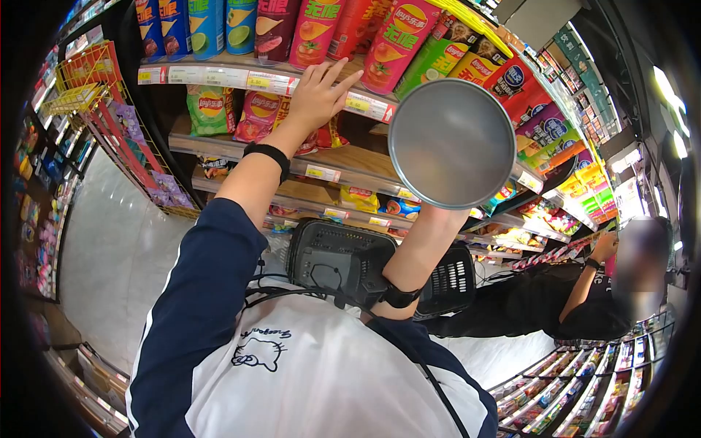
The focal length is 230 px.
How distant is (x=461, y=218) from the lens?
0.791 ft

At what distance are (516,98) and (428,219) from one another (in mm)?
367

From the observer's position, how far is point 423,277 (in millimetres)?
290

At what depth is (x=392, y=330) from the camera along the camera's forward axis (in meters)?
0.283

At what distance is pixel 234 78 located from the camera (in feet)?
1.021

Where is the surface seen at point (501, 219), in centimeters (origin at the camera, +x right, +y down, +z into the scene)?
(64.0, 5.0, 82.9)

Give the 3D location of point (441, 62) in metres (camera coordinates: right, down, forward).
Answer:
(0.142, -0.235, 0.289)

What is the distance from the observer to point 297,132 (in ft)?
1.134

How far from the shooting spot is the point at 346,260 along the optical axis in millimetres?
1346

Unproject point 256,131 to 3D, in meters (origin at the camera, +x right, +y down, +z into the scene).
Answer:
(-0.239, -0.188, 0.496)

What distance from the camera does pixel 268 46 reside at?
27.9 cm

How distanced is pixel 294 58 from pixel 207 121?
29.1 centimetres

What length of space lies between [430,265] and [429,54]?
325mm

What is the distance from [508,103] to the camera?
362mm

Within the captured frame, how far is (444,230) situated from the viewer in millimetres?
246

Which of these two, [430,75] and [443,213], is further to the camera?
[430,75]

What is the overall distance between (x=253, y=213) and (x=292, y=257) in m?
0.730

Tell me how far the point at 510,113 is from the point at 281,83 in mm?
466

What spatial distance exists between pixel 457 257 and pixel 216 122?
4.629ft
